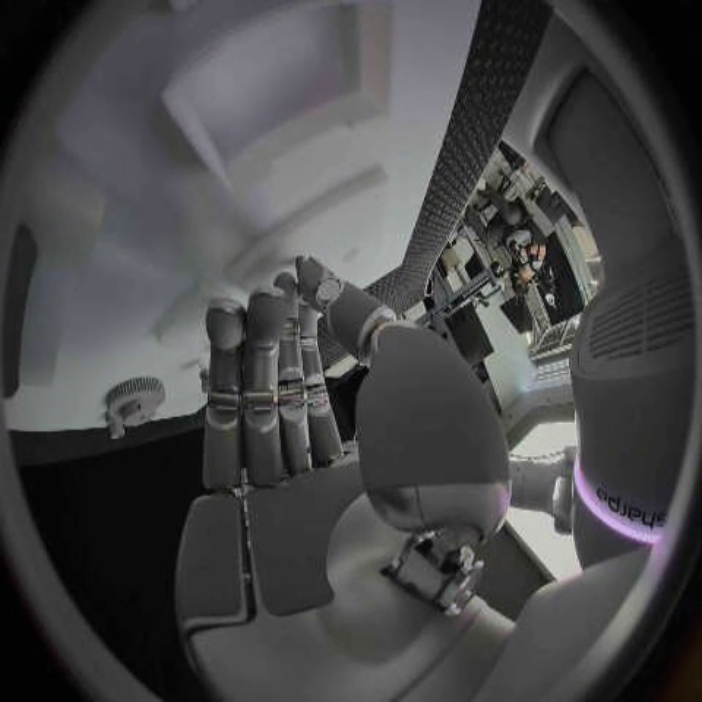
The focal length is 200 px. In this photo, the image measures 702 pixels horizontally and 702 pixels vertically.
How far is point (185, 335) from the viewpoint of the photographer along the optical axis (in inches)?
4.73

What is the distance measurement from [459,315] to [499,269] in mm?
1932

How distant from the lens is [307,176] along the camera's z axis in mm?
82

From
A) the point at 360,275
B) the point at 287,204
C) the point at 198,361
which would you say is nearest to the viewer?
the point at 287,204

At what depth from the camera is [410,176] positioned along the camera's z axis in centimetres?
11.6

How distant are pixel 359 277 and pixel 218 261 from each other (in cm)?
15.6

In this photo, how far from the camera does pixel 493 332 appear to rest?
10.404ft

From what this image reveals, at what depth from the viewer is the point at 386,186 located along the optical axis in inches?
4.51

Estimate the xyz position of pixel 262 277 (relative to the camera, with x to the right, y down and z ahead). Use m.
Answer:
(-0.056, -0.040, 0.124)

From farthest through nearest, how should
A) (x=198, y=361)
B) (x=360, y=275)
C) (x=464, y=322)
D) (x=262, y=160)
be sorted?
1. (x=464, y=322)
2. (x=360, y=275)
3. (x=198, y=361)
4. (x=262, y=160)

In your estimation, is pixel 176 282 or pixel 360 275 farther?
pixel 360 275

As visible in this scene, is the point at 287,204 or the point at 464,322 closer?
the point at 287,204

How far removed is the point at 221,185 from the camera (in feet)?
0.204

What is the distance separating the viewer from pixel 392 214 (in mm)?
148

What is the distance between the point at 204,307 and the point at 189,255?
0.144 ft

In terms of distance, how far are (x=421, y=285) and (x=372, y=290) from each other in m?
0.228

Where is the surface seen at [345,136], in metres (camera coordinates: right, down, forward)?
(0.000, -0.080, 0.072)

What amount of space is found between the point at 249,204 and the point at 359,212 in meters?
0.073

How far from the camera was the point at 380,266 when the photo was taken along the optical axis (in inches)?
9.13

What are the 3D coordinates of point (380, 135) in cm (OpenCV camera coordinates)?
(1.9, -9.0, 7.9)

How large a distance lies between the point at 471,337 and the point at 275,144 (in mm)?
1443

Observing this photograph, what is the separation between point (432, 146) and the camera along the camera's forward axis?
98 millimetres
